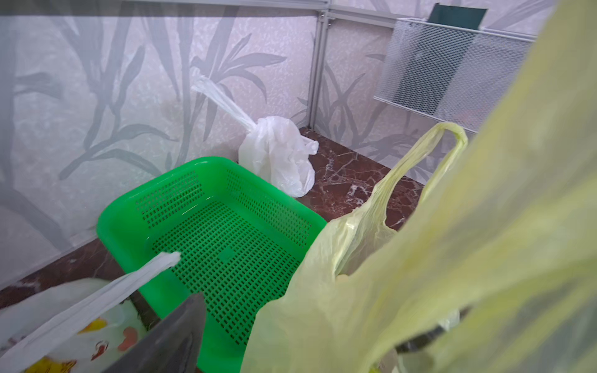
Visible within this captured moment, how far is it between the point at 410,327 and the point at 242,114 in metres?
0.443

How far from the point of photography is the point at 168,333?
0.071m

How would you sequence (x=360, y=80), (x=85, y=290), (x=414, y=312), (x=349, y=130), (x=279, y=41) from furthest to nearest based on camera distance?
(x=349, y=130), (x=360, y=80), (x=279, y=41), (x=85, y=290), (x=414, y=312)

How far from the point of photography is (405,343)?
0.267ft

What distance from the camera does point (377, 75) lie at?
693 mm

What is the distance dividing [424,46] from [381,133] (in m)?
0.288

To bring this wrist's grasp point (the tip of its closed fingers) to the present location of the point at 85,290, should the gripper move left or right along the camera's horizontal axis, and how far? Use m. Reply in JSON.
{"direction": "left", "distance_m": 0.274}

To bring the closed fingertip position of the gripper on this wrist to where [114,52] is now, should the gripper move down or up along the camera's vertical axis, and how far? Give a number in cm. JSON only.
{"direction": "up", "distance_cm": 26.7}

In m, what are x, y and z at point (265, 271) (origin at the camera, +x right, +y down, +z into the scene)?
(-0.062, 0.159, 0.413)

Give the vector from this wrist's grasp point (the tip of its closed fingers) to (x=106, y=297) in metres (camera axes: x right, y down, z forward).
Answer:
(-0.199, 0.059, 0.122)

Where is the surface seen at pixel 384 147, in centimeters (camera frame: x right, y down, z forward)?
(32.3, -13.1, 77.9)

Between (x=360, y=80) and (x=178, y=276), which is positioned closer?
(x=178, y=276)

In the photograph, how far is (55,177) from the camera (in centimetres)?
37.3

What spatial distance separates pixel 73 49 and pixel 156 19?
14.1 centimetres

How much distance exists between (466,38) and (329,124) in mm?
489

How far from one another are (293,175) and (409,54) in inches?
16.63

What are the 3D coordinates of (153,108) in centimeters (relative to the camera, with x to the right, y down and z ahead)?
(-30.7, -15.3, 44.8)

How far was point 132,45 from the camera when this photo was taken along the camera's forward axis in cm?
37.7

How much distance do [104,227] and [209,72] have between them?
0.376 meters

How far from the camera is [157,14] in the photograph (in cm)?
38.5

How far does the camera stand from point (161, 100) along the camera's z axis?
45.3cm

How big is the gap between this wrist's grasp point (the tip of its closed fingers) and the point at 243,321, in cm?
31.8

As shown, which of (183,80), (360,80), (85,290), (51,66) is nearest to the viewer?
(85,290)

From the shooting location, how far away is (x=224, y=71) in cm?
53.7

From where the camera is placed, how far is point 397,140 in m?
0.738

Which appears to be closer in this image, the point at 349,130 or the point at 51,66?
the point at 51,66

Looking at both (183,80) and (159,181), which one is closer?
(159,181)
